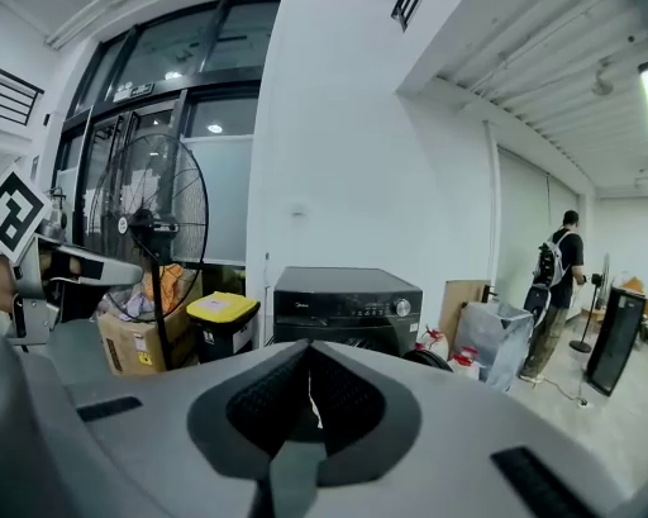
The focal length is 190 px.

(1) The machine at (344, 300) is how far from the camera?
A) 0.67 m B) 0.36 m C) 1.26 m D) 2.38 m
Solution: A)
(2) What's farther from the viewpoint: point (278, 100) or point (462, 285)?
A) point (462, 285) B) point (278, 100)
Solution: A)
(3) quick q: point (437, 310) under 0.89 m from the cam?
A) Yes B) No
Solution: B)
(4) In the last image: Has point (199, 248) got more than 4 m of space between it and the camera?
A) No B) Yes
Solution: A)
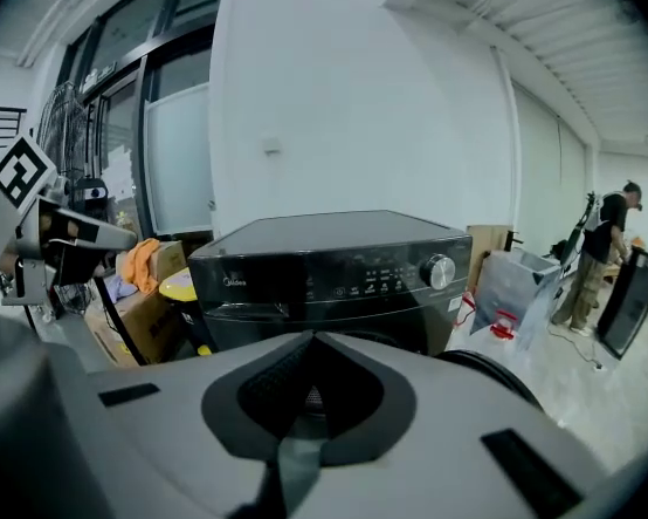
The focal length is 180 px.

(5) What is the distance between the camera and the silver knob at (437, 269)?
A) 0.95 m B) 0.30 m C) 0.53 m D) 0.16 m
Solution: B)
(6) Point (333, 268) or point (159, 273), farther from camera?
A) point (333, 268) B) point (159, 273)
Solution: B)
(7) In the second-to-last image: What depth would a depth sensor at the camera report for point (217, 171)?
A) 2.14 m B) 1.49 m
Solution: B)
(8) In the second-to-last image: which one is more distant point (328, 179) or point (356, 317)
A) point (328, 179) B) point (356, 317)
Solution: A)
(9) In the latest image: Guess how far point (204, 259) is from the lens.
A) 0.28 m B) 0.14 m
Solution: A)
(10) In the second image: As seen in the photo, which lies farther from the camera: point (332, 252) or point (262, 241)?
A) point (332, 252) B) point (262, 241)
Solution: B)
